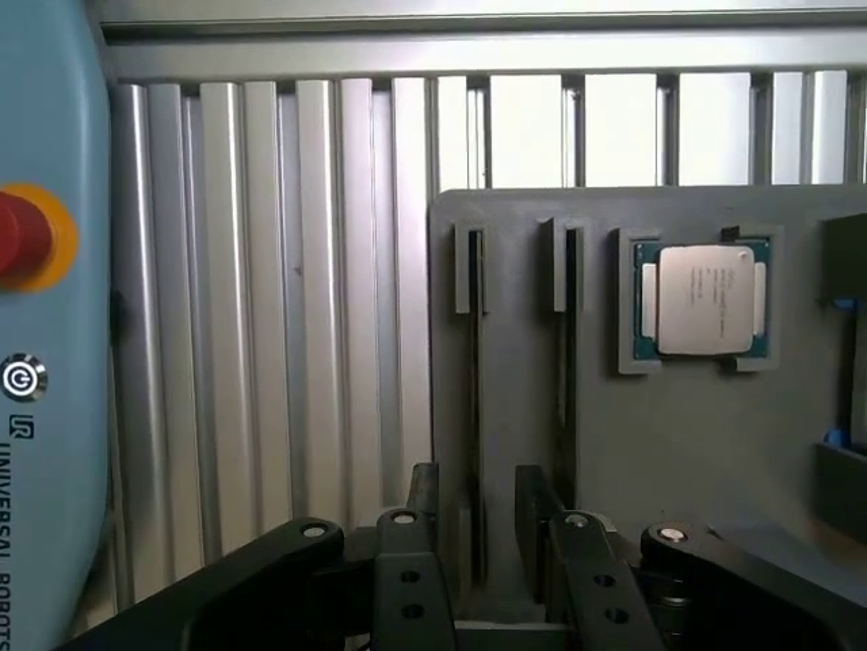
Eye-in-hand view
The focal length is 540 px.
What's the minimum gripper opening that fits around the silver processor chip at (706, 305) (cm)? 3.9
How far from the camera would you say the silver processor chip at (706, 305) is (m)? 0.207
